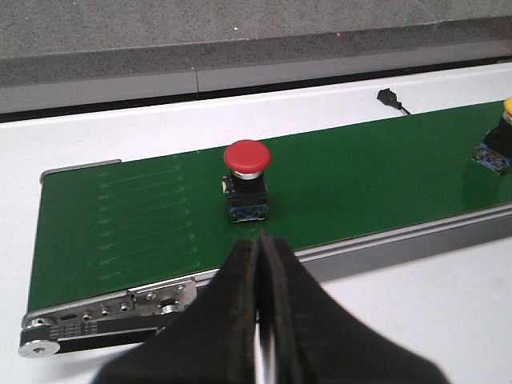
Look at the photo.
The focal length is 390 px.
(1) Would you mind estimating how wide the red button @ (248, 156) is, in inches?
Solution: 1.5 inches
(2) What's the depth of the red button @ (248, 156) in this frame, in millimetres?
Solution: 314 millimetres
